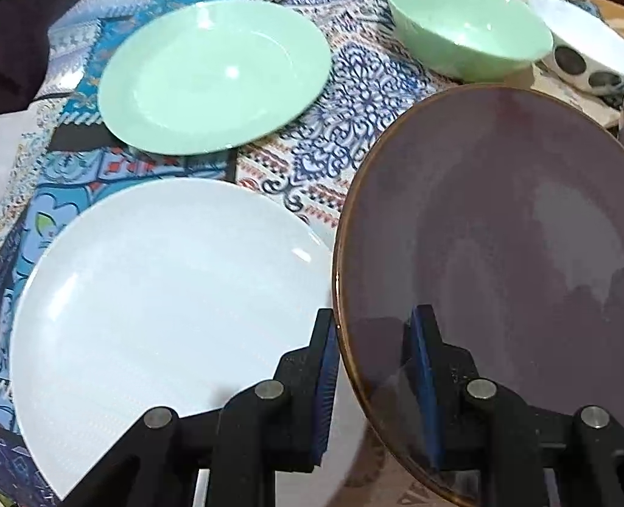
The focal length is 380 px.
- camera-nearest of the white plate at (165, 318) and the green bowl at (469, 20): white plate
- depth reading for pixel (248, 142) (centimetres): 21.8
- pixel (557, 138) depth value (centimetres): 15.6
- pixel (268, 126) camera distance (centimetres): 22.4
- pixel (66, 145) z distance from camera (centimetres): 22.8
